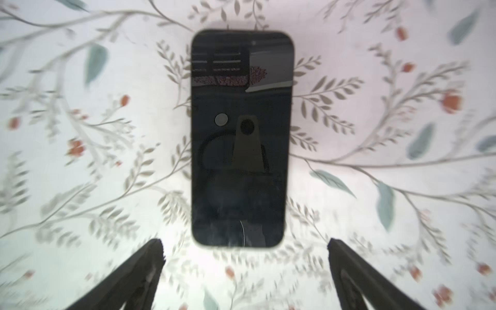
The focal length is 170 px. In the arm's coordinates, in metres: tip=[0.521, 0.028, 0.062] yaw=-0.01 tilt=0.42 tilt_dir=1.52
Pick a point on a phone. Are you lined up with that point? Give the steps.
Phone: at (241, 139)
Where the gripper would land: (245, 220)
Gap right in the image ≈ -0.004 m
Gap up in the image ≈ 0.058 m
Image right, in the arm's axes = (cos(yaw), sin(yaw)) = (cos(-0.01), sin(-0.01)) = (1.000, -0.010)
Image up, in the arm's axes = (-sin(yaw), cos(yaw)) = (0.010, 1.000)
Move = gap right × image right + gap up × image up = -0.004 × (1.000, -0.010) + 0.058 × (0.010, 1.000) = (-0.003, 0.058) m
Target = tip + move = (0.521, 0.028) + (-0.003, 0.058) = (0.518, 0.086) m
Distance to move = √((-0.003)² + 0.058²) = 0.058 m
Lined up (within 0.02 m)? 0.058 ≥ 0.02, so no
